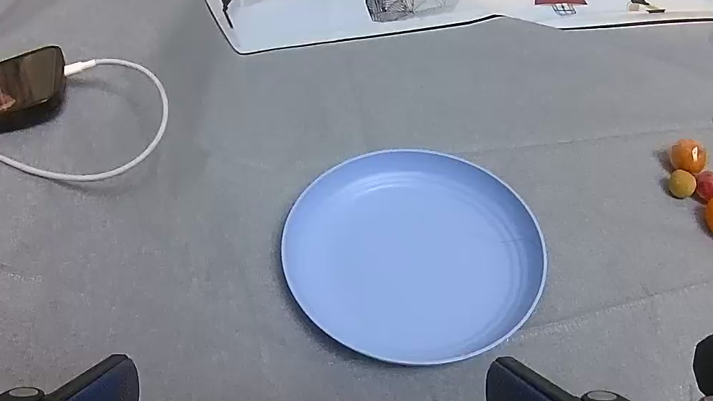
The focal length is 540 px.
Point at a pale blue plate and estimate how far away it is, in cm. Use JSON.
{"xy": [413, 255], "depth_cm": 40.0}
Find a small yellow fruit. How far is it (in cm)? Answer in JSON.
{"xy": [682, 184], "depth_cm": 41.0}
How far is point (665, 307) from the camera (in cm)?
35.0
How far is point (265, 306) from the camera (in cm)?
36.7
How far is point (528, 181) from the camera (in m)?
0.446
